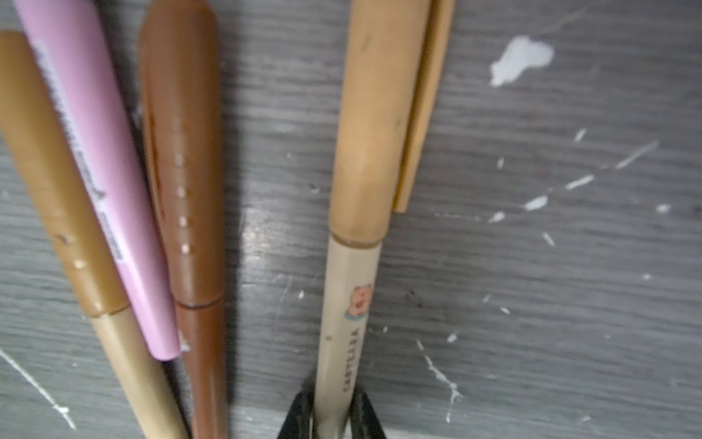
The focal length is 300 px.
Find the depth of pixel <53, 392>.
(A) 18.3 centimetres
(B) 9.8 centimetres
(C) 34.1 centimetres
(B)
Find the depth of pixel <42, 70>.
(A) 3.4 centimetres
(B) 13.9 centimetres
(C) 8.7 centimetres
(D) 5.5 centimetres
(D)
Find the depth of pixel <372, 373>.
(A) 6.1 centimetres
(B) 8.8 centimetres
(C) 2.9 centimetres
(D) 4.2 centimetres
(B)
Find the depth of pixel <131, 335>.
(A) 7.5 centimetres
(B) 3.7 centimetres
(A)
